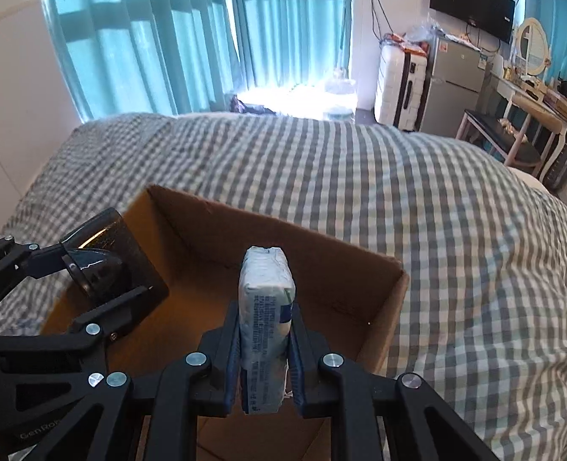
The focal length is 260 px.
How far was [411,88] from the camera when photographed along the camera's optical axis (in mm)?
1374

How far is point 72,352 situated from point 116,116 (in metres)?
0.660

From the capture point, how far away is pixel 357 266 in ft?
0.514

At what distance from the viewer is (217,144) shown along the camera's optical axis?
412 millimetres

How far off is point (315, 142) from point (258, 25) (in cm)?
199.6

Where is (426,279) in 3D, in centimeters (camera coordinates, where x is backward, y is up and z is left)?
(-21.6, -4.4, -13.4)

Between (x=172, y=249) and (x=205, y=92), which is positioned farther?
(x=205, y=92)

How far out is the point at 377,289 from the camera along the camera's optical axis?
0.164 m

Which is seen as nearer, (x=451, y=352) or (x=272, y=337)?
(x=272, y=337)

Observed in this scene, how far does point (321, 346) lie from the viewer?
3.28 inches

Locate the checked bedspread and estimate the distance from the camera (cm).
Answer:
(454, 211), 23.2 cm

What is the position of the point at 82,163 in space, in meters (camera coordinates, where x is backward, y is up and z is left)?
(-0.400, 0.142, 0.400)

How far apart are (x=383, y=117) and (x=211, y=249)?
1.786 m

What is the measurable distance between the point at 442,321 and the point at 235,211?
0.649 feet

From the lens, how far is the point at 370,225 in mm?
264

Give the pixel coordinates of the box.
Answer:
(386, 296)

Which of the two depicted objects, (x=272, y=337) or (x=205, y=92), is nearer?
(x=272, y=337)

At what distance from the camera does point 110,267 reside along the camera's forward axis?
0.120 metres

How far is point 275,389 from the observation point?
0.099m
